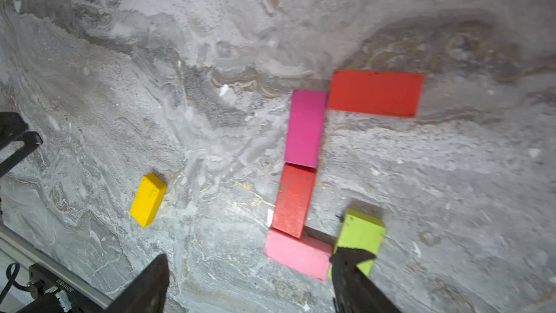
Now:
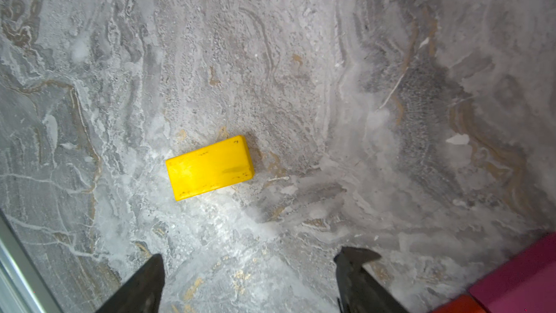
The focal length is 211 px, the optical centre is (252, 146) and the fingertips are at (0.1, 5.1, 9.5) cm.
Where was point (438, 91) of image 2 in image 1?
[200, 78]
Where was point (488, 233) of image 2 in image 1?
[272, 120]
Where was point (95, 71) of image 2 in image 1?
[92, 196]
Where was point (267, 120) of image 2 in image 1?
[154, 156]
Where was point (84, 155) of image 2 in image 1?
[111, 237]
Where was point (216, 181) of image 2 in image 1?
[152, 204]
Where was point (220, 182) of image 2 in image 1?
[151, 203]
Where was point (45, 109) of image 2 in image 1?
[88, 229]
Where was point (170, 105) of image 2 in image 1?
[121, 185]
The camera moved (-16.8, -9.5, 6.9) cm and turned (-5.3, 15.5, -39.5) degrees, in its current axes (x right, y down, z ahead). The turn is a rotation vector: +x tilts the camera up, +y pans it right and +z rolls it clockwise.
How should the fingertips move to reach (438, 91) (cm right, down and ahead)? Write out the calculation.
Same point in image 1: (200, 78)
Lens distortion: small
Without the rotation = (200, 78) rotated by (5.3, -15.5, 39.5) degrees = (207, 11)
Shift in x = 207 − 438 = -231 px
Pixels from centre = 207 − 252 = -45 px
Depth = (focal length × move right − pixels from centre × move ahead) / shift = (211 × (-16.8) − (-45) × 6.9) / (-231) = (-3544.8 − (-310.5)) / (-231) = -3234.3 / (-231) = 14.0 cm
Right of the camera ≈ 12.5 cm
Down from the camera ≈ -3.4 cm
Offset = (right, down, depth) − fingertips = (12.5, -3.4, 14.0) − (0.1, 5.1, 9.5) = (12.4, -8.5, 4.5) cm
Is that point where the fingertips would close? no
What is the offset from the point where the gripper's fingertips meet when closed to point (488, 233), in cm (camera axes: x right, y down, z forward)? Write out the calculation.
Same point in image 1: (272, 120)
Lens distortion: small
Without the rotation = (272, 120) rotated by (5.3, -15.5, 39.5) degrees = (238, 101)
Shift in x = 238 − 488 = -250 px
Pixels from centre = 238 − 252 = -14 px
Depth = (focal length × move right − pixels from centre × move ahead) / shift = (211 × (-16.8) − (-14) × 6.9) / (-250) = (-3544.8 − (-96.6)) / (-250) = -3448.2 / (-250) = 13.8 cm
Right of the camera ≈ 15.6 cm
Down from the camera ≈ 5.3 cm
Offset = (right, down, depth) − fingertips = (15.6, 5.3, 13.8) − (0.1, 5.1, 9.5) = (15.5, 0.2, 4.3) cm
Is that point where the fingertips would close? no
